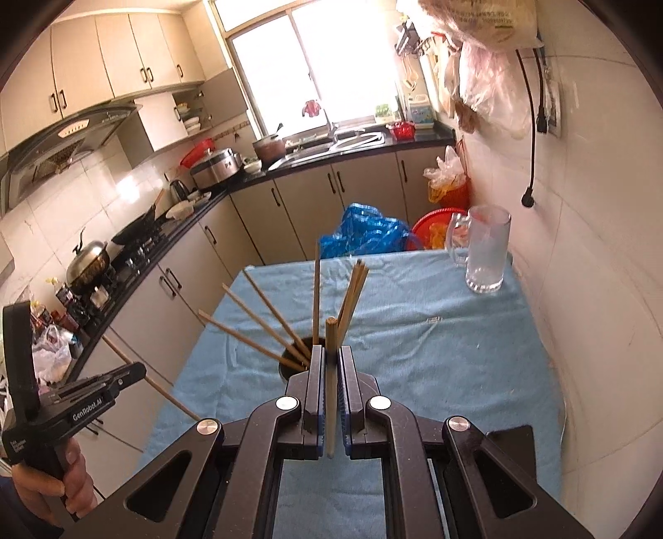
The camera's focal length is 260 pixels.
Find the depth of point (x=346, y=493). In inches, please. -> 9.7in
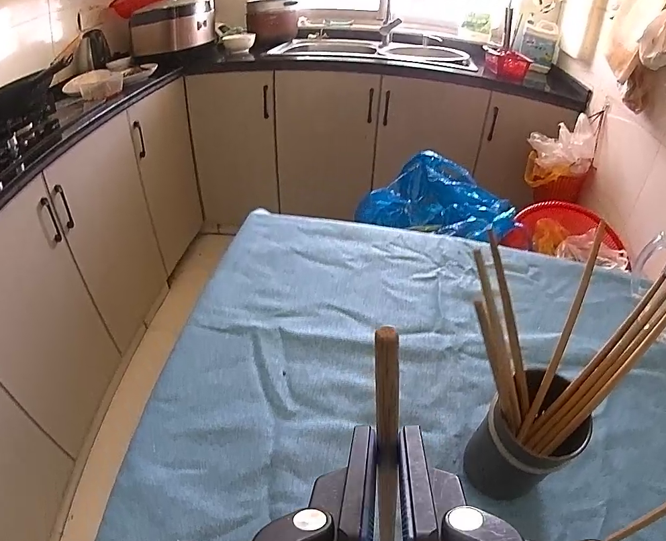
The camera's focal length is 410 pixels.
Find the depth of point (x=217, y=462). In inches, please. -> 12.8in
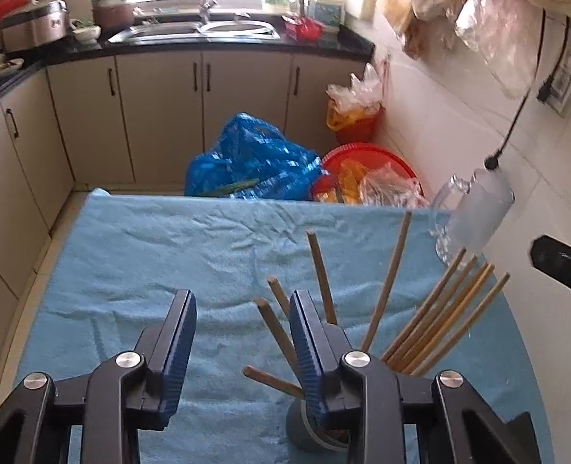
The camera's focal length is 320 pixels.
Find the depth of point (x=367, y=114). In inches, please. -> 43.3in
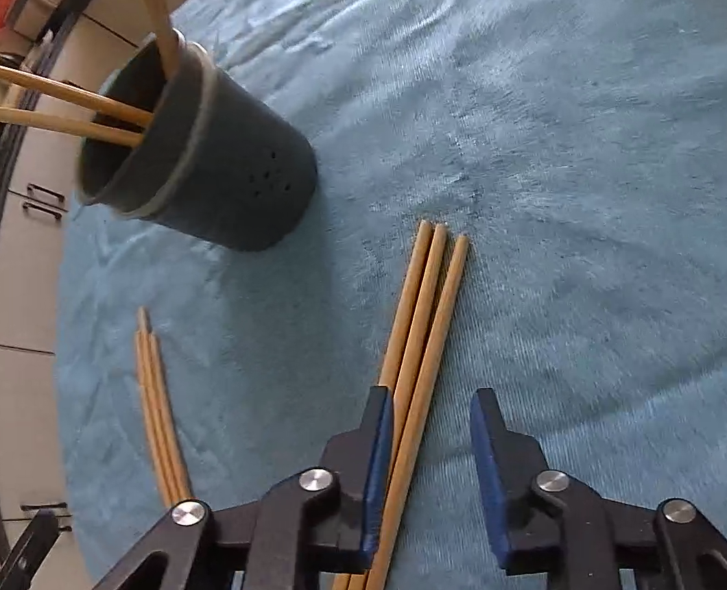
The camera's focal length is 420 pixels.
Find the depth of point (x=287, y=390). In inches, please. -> 7.7in
